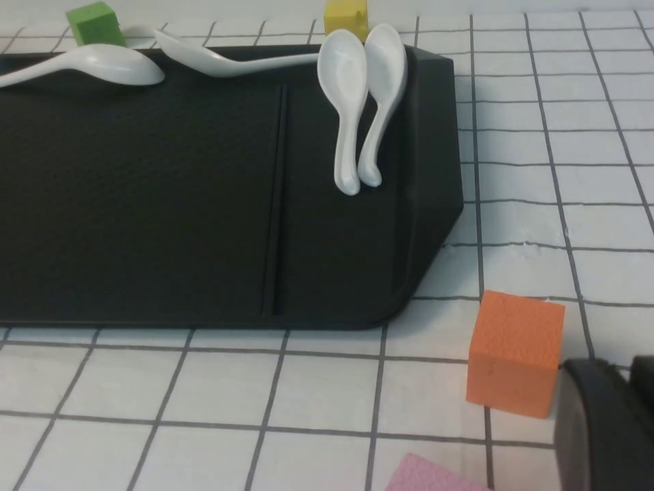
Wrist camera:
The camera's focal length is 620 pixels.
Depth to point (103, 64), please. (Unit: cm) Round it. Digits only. 48
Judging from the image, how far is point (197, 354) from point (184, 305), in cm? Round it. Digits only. 3
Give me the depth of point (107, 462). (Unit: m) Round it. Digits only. 0.26
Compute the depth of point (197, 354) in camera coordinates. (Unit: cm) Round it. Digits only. 30
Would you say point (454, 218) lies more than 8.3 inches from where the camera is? Yep.
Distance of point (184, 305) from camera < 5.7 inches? Nope.
